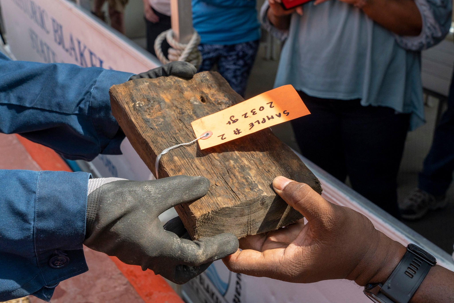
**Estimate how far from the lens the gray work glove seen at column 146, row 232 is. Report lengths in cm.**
Approximately 53 cm

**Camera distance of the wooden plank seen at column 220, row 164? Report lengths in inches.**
Approximately 22 in

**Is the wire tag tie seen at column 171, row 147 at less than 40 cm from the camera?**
No

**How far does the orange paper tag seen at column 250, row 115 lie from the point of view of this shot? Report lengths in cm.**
Approximately 58 cm

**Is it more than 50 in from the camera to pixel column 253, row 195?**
No

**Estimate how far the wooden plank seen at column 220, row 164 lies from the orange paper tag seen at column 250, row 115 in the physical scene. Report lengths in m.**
Approximately 0.06 m

